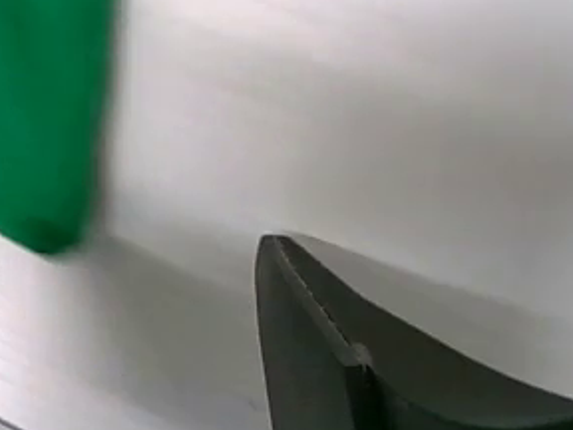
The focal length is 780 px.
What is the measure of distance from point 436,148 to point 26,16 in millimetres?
86

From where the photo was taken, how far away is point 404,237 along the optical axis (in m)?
0.152

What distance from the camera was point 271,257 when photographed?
136 millimetres

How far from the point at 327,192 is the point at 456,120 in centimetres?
2.7

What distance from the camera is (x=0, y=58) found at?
0.161 meters

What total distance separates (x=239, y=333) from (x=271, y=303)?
0.039 metres

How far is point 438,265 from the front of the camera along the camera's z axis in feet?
0.500

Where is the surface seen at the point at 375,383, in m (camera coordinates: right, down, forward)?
(0.009, 0.017, 0.083)

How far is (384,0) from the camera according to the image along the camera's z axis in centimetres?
13.6

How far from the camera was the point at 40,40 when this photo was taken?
0.156m

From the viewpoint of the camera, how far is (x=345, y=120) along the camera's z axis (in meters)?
0.146

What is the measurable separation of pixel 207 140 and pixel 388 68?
38 mm

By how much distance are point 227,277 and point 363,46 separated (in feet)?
0.186

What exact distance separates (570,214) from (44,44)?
105 mm

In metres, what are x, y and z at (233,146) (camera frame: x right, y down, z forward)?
(-0.011, -0.014, 0.155)

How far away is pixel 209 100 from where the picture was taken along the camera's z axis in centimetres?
15.2

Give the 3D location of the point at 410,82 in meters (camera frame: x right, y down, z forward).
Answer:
(0.021, -0.023, 0.141)

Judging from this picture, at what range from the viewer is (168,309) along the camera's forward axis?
17.5 cm
